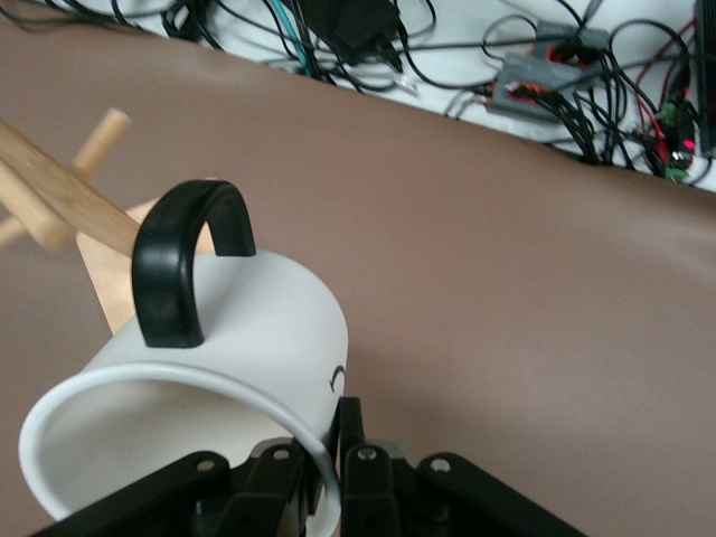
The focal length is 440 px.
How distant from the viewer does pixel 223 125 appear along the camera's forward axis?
496 mm

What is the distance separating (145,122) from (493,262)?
0.43m

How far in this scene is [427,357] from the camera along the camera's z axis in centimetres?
47.0

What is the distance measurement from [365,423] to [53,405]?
36.4cm

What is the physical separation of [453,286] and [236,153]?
0.29 m

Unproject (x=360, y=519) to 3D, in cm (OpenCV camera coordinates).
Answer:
(0.0, 4.9, 8.6)

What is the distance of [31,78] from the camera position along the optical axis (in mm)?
483

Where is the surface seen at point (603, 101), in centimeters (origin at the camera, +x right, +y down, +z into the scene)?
(31.2, -22.2, 55.4)

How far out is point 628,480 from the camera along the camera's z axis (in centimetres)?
46.6

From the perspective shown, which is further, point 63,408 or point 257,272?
point 257,272

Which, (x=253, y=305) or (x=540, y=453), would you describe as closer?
(x=253, y=305)

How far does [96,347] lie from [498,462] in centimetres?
43.2

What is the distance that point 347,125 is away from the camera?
0.51 metres

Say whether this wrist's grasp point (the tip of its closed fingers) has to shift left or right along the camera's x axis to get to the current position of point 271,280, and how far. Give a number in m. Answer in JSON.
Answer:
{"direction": "left", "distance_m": 0.022}

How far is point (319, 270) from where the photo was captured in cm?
47.6

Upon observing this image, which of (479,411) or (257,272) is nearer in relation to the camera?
(257,272)

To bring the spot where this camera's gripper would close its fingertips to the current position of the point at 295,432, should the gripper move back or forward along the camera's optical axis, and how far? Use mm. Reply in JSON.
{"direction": "back", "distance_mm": 46}

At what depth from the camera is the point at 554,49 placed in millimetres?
529

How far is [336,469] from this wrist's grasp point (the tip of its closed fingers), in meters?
0.04

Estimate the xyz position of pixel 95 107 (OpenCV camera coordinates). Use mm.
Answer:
(-300, -186, 484)

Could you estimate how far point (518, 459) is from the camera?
1.505ft

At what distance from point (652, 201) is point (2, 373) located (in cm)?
75.0

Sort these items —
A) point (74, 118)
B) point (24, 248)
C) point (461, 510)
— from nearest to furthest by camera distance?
point (461, 510), point (24, 248), point (74, 118)

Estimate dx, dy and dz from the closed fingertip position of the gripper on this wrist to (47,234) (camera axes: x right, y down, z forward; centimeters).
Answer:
(-12.2, -7.9, 1.7)

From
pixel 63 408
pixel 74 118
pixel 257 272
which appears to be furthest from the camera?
pixel 74 118

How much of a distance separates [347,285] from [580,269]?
0.906 ft

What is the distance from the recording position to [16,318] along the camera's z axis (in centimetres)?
43.4
